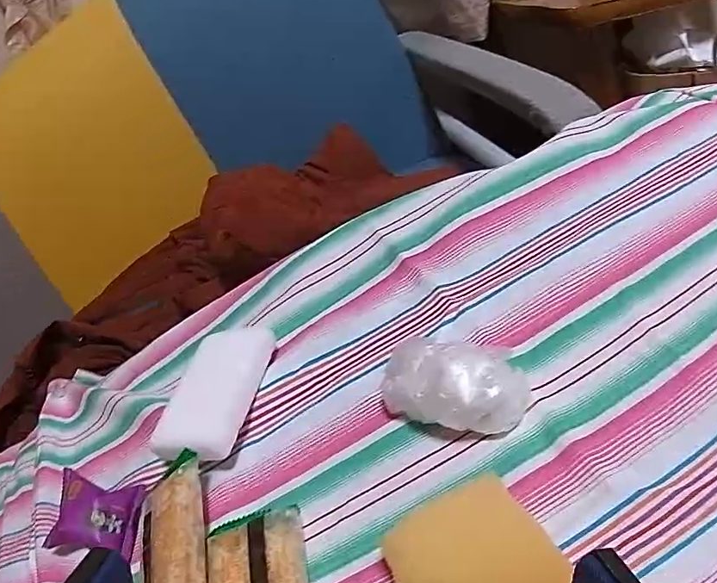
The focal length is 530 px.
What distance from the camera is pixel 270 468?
0.283m

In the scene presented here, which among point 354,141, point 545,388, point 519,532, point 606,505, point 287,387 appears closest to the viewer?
point 519,532

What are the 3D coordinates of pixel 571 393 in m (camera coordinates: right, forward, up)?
(0.106, 0.245, -0.047)

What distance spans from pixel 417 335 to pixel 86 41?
2.678 feet

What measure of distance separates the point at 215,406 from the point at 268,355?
5.2 cm

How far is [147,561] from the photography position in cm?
23.9

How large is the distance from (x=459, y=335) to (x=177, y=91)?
2.343ft

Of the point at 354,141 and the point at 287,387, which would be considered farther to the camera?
the point at 354,141

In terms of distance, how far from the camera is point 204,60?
0.794 meters

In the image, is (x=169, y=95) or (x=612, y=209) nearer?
(x=612, y=209)

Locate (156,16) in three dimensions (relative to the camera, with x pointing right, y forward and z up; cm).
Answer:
(-32.8, 76.2, 47.8)

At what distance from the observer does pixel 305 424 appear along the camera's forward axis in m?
0.297

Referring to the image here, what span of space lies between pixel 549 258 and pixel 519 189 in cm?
7.7

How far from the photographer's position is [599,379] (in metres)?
0.244

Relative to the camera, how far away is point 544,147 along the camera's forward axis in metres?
0.391

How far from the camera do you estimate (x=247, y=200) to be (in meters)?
0.457

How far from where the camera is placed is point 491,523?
17.9 centimetres

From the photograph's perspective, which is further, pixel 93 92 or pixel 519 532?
pixel 93 92

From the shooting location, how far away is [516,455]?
0.761 feet

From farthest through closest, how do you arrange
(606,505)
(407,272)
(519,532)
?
(407,272) > (606,505) > (519,532)

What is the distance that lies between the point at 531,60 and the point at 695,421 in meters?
0.782

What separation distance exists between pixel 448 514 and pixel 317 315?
0.196 metres

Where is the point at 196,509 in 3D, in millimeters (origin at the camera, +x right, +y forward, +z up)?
(-86, 253, -112)
